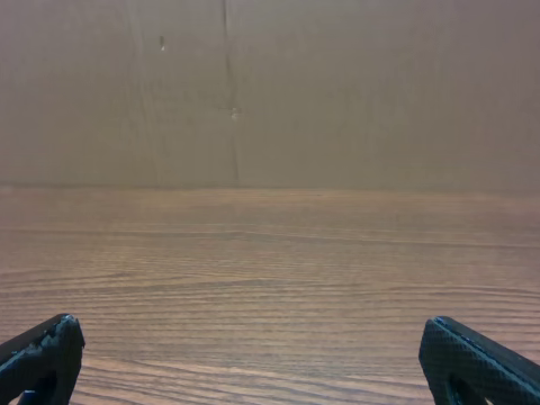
how far between the surface at 450,277 and the surface at 150,375
roughly 32.5 cm
Please tell me the depth of the surface at 150,375 as seen from the camera.
29.7 cm.
In the actual world, the surface at 124,324 is how far from the surface at 460,89?
My estimate is 54.5 cm.
What is the distance between the camera and the surface at 460,89?
54.5 cm, roughly.
hey which is further back, the surface at 124,324 or the surface at 450,277
It's the surface at 450,277.
When you look at this photo, can you tell me which of the two, the surface at 446,88 or the surface at 405,288, is positioned farther away from the camera that took it?
The surface at 446,88 is farther.
Checking: how far is the surface at 134,224 from my camera right now?
About 53.1 cm from the camera.
